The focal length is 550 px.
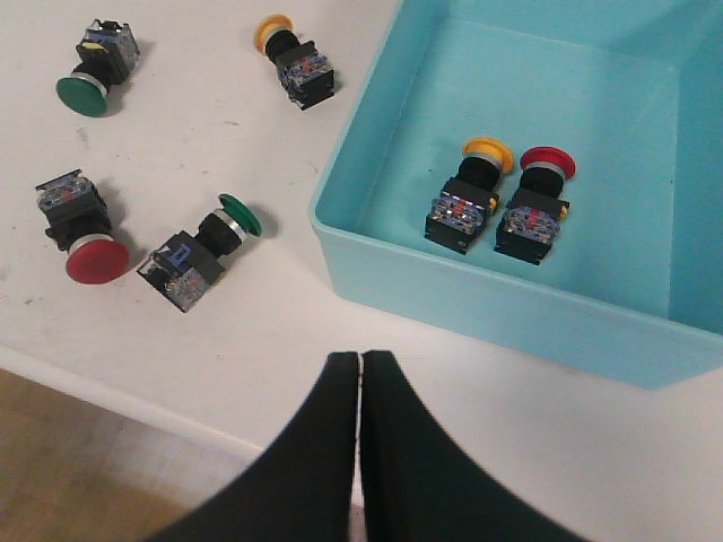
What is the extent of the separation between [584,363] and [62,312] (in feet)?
1.094

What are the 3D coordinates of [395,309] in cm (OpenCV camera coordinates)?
(2.5, 3.4, 36.0)

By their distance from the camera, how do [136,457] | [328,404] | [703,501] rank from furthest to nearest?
[136,457], [703,501], [328,404]

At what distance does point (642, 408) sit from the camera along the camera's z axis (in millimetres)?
344

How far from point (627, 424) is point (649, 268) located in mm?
112

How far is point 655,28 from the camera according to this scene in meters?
0.457

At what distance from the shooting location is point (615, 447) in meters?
0.334

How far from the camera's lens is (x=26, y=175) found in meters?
0.422

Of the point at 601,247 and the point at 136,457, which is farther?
the point at 136,457

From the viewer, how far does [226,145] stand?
43.9cm

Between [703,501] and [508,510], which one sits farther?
[703,501]

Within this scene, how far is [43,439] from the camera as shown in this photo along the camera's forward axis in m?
1.041

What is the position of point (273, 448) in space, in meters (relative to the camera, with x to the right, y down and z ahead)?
(-0.012, 0.026, 0.077)

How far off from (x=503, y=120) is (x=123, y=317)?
32.1 cm

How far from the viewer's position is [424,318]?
359mm

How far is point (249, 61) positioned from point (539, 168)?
262mm

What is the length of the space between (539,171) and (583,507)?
0.701ft

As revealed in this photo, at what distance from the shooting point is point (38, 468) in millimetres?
1018

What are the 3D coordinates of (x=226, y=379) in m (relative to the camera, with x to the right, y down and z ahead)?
(-0.082, 0.076, 0.349)

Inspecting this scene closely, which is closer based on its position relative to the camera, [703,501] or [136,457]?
[703,501]

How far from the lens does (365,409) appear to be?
97 mm

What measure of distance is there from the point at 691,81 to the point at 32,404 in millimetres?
1160

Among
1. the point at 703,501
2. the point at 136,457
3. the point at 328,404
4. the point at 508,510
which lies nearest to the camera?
the point at 508,510
